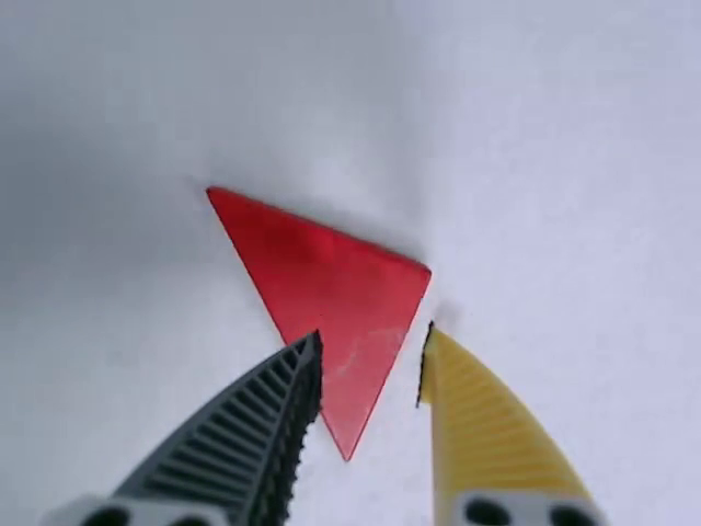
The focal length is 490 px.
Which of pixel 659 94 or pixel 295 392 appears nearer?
pixel 295 392

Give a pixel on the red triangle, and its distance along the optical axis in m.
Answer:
(328, 289), 0.157 m

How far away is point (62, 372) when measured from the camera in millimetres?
157

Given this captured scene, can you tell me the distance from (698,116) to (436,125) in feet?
0.26

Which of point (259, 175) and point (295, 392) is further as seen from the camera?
point (259, 175)

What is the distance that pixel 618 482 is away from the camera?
184mm

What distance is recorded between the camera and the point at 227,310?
15.6cm

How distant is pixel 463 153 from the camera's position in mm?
149

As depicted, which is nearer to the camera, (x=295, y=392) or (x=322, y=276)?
(x=295, y=392)

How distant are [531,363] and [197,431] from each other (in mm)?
118

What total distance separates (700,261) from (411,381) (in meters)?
0.10

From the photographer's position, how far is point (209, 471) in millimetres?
83

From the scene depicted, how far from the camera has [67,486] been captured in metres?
0.17

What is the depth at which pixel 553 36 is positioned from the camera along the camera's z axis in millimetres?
141

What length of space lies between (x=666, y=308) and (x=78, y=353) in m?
0.19

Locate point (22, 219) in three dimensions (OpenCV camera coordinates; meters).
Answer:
(-0.096, -0.012, 0.145)

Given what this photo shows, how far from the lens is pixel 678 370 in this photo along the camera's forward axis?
17.3 cm

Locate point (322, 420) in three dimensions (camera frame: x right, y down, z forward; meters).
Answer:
(-0.010, 0.054, 0.169)
